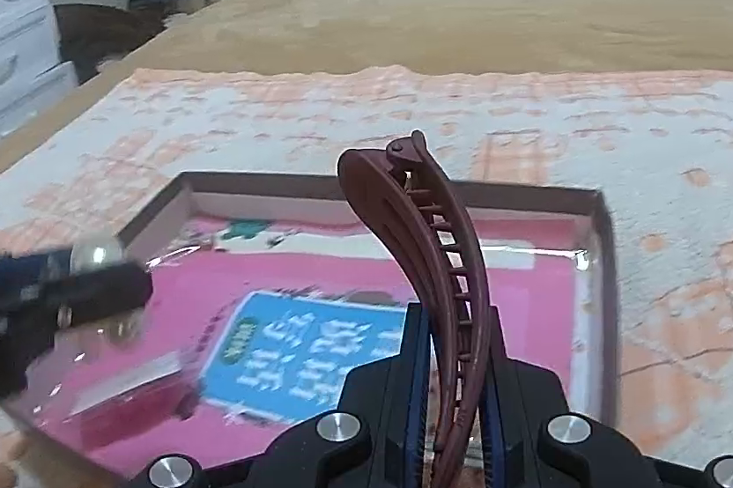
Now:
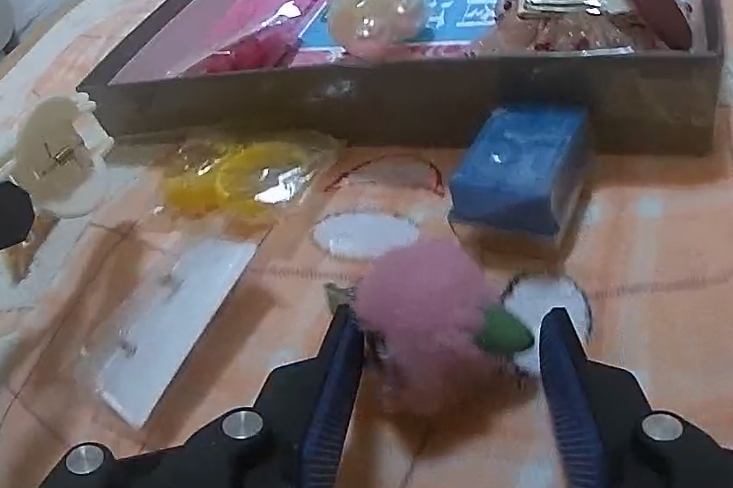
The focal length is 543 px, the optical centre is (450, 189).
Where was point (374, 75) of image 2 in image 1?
out of view
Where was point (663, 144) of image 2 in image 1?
out of view
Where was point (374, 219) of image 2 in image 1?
out of view
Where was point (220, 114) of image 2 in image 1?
out of view
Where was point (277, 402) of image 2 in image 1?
on the gripper
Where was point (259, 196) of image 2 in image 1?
out of view
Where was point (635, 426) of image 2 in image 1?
on the gripper
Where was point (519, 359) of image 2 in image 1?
out of view
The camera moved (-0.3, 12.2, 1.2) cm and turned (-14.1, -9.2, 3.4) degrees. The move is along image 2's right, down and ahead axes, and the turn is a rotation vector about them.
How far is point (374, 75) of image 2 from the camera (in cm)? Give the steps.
Match in image 1: out of view, so can't triangulate
Depth by eye ≈ 17.5 cm
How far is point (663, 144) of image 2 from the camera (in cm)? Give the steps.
Match in image 1: out of view, so can't triangulate
Depth by eye ≈ 16.3 cm
